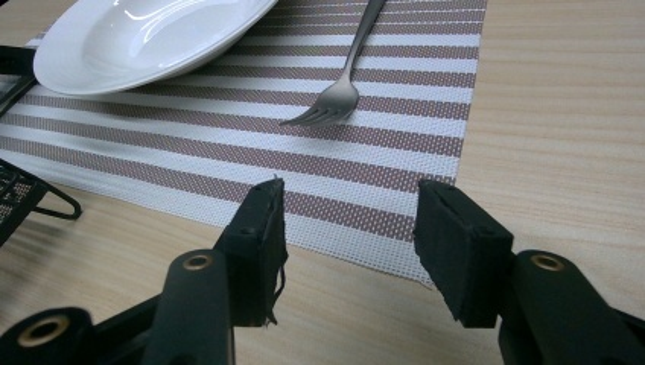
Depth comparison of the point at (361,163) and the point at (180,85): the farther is the point at (180,85).
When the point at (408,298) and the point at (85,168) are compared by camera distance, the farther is the point at (85,168).
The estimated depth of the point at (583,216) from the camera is 124 millimetres.
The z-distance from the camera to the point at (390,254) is 133 millimetres.
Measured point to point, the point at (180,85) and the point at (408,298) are 209 millimetres apart.
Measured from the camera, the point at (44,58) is 238 millimetres away.
